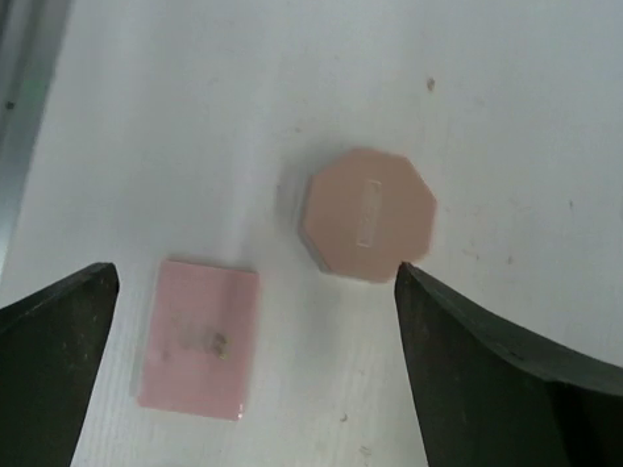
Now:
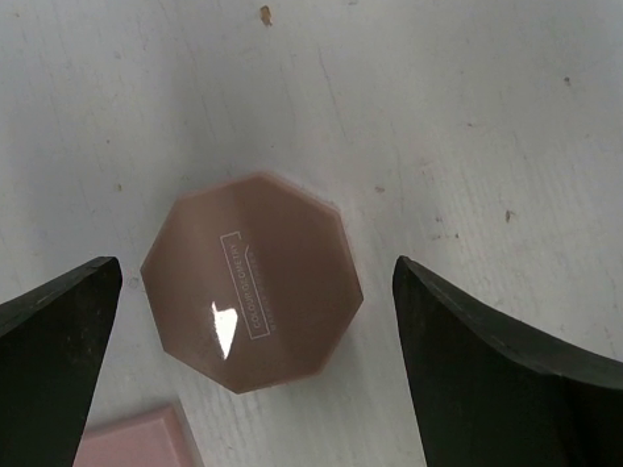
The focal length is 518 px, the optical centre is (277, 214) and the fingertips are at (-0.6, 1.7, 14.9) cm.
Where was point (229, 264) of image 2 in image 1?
[365, 196]
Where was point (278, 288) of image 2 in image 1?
[385, 222]
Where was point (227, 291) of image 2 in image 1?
[356, 209]
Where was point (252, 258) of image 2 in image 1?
[379, 200]
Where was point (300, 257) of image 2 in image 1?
[406, 211]
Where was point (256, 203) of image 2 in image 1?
[396, 171]
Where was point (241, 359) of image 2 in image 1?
[342, 252]
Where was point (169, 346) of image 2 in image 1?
[303, 221]
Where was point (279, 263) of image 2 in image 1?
[393, 209]
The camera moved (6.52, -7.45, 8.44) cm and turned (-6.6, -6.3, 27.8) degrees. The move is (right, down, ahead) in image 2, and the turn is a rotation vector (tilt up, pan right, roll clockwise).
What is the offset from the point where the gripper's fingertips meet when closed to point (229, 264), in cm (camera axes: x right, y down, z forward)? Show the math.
Same point in image 1: (365, 196)
Lens distortion: small
Without the rotation = (365, 196) rotated by (6.6, 6.3, -27.8) degrees = (391, 82)
Parallax in y = 82 - 264 = -182 px
Pixels from centre = 82 - 214 = -132 px
Depth = (focal length * move down - pixels from centre * move ahead) / parallax = (518 * (-7.45) - (-132) * 8.44) / (-182) = (-3859.1 - (-1114.08)) / (-182) = -2745.02 / (-182) = 15.1 cm
Right of the camera = (x - centre x) * depth / focal length = (229 - 277) * 15.1 / 518 = -1.4 cm
Down from the camera = (y - centre y) * depth / focal length = (264 - 214) * 15.1 / 518 = 1.5 cm
Offset = (right, down, depth) - fingertips = (-1.4, 1.5, 15.1) - (-0.6, 1.7, 14.9) = (-0.8, -0.2, 0.2) cm
Between the fingers? yes
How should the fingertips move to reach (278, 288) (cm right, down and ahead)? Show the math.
Same point in image 1: (385, 222)
Lens distortion: small
Without the rotation = (385, 222) rotated by (6.6, 6.3, -27.8) degrees = (422, 96)
Parallax in y = 96 - 288 = -192 px
Pixels from centre = 96 - 214 = -118 px
Depth = (focal length * move down - pixels from centre * move ahead) / parallax = (518 * (-7.45) - (-118) * 8.44) / (-192) = (-3859.1 - (-995.92)) / (-192) = -2863.18 / (-192) = 14.9 cm
Right of the camera = (x - centre x) * depth / focal length = (278 - 277) * 14.9 / 518 = 0.0 cm
Down from the camera = (y - centre y) * depth / focal length = (288 - 214) * 14.9 / 518 = 2.1 cm
Offset = (right, down, depth) - fingertips = (0.0, 2.1, 14.9) - (-0.6, 1.7, 14.9) = (0.6, 0.4, 0.0) cm
Between the fingers? yes
